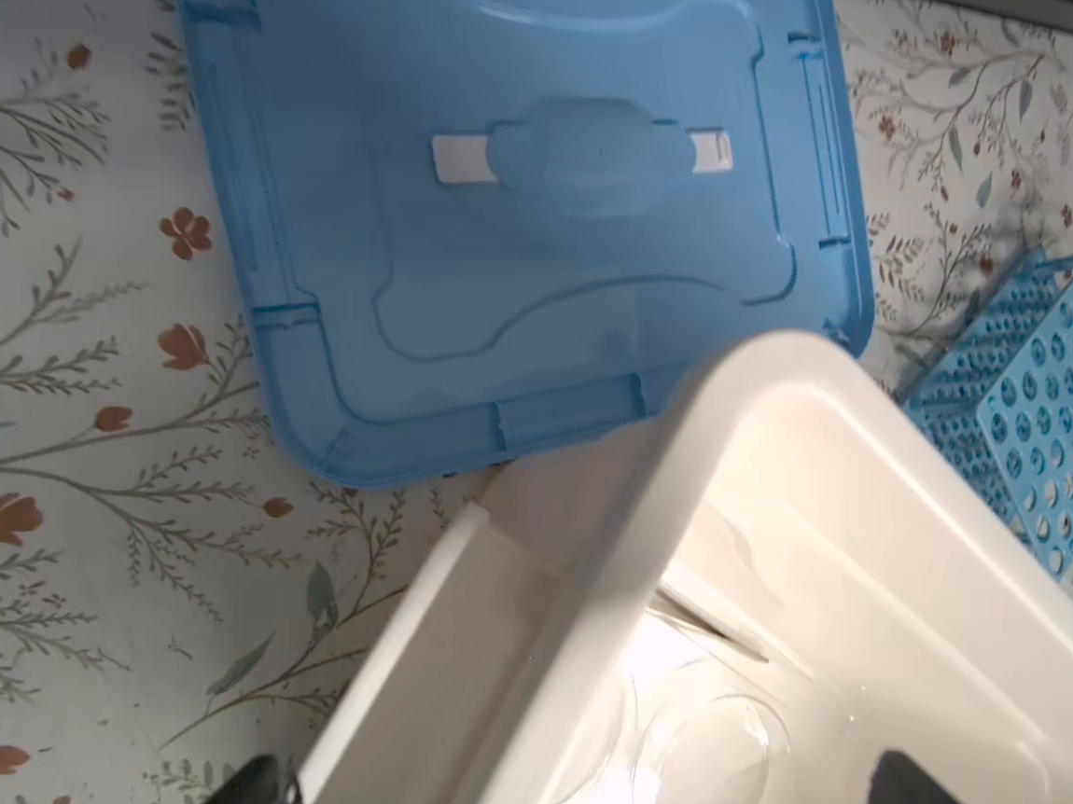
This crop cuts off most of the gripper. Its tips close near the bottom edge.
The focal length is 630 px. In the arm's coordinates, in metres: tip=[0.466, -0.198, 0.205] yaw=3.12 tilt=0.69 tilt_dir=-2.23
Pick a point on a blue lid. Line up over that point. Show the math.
Blue lid: pixel (522, 91)
Where the gripper would land: (533, 757)
Error right in the image ≈ 0.061 m
Error up in the image ≈ 0.210 m
Image right, in the arm's axes = (cos(yaw), sin(yaw)) = (cos(3.12), sin(3.12)) = (-1.000, 0.022)
Image up, in the arm's axes = (-sin(yaw), cos(yaw)) = (-0.022, -1.000)
Move = error right · image right + error up · image up = 0.061 · (-1.000, 0.022) + 0.210 · (-0.022, -1.000) = (-0.066, -0.209) m
Goal = tip + move = (0.466, -0.198) + (-0.066, -0.209) = (0.400, -0.407) m
Length of the move = √((-0.066)² + (-0.209)²) = 0.219 m
Already lined up (within 0.02 m)? 0.219 ≥ 0.02, so no
